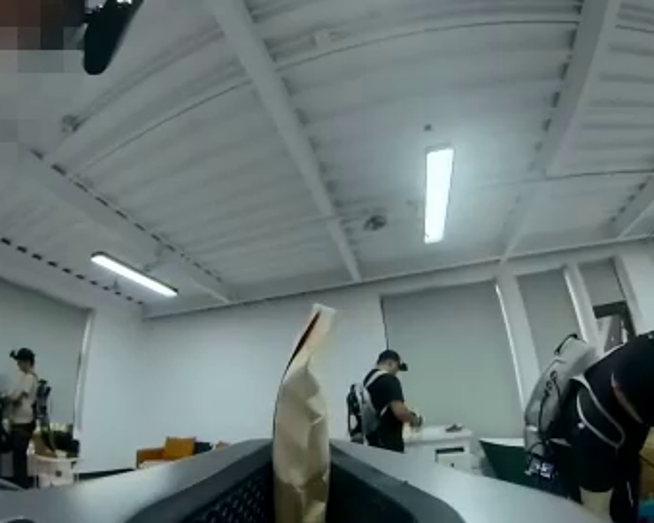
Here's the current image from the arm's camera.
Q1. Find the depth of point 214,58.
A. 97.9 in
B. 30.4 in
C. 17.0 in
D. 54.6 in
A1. D

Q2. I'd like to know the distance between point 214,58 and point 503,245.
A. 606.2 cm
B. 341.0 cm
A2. B

